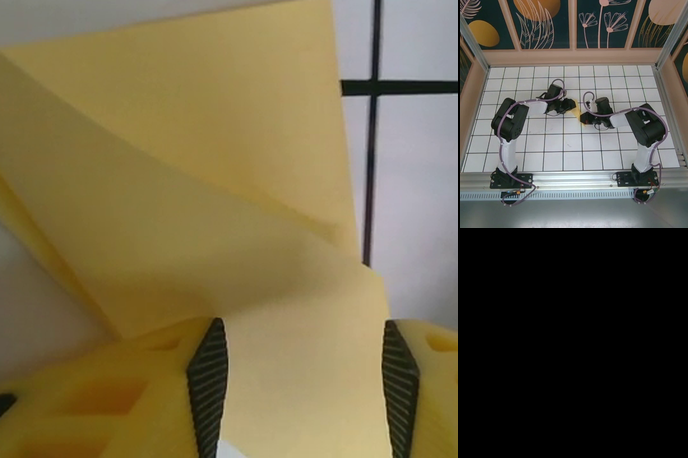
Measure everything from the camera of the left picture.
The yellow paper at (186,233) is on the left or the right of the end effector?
Left
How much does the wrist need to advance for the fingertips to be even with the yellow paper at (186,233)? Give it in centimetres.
About 0.6 centimetres
